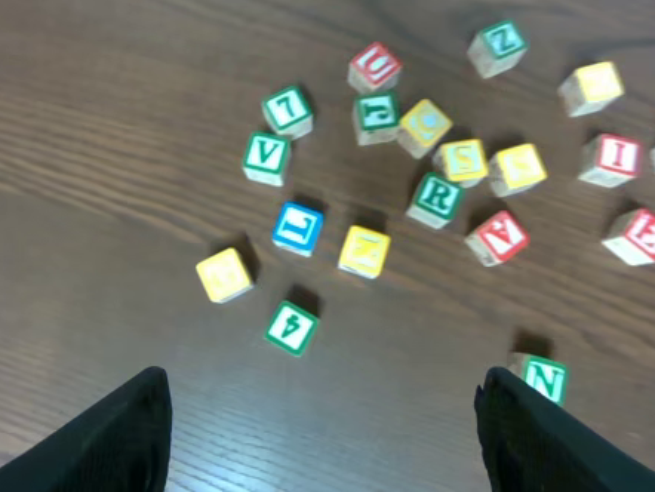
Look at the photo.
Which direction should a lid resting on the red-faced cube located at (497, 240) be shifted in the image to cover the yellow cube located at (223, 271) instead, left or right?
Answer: left
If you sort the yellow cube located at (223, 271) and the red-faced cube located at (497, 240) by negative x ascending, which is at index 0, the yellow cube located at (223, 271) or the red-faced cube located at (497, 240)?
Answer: the red-faced cube
